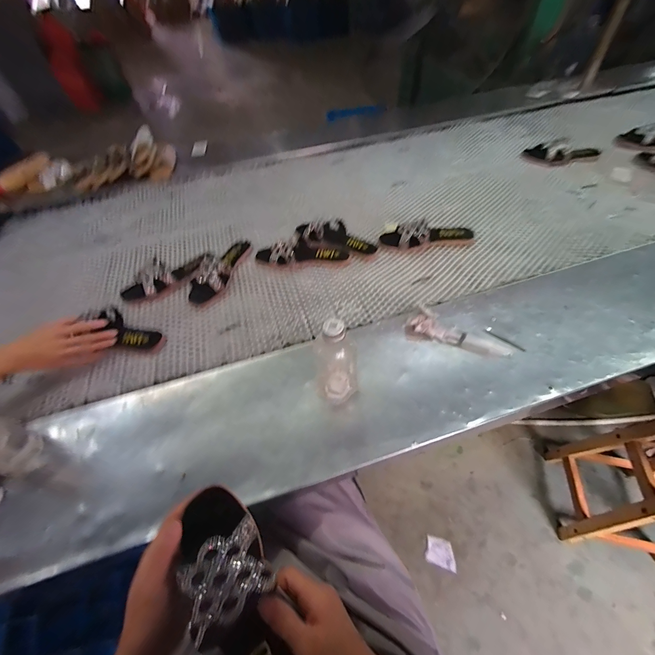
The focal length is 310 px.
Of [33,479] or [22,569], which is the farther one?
[33,479]

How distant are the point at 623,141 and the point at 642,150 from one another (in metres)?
0.083

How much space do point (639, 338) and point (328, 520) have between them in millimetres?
649

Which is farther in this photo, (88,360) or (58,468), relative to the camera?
(88,360)

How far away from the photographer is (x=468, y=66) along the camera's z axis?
1.403m

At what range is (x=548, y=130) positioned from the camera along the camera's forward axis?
116.2 cm

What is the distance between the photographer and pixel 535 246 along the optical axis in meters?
0.798

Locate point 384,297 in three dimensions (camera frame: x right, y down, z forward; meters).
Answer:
(0.132, -0.068, 0.709)

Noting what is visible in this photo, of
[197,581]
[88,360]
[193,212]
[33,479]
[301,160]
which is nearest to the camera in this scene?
[197,581]

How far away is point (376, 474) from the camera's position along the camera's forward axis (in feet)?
3.710

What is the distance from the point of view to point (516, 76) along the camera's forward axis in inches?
53.78

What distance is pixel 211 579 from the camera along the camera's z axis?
0.997 feet

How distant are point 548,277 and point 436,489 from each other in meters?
0.837

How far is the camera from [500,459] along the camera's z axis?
1.145 meters

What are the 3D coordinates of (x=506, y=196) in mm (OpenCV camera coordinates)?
(549, -404, 948)

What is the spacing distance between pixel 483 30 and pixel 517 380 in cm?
161.9

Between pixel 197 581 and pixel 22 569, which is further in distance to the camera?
pixel 22 569

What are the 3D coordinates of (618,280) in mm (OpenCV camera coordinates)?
(608, -98, 644)

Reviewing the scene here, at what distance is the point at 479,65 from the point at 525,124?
1.489 ft

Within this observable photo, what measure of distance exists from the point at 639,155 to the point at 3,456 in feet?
5.928

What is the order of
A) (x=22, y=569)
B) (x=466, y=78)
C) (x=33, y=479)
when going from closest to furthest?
(x=22, y=569), (x=33, y=479), (x=466, y=78)

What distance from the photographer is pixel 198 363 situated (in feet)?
2.092

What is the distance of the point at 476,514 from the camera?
3.520ft
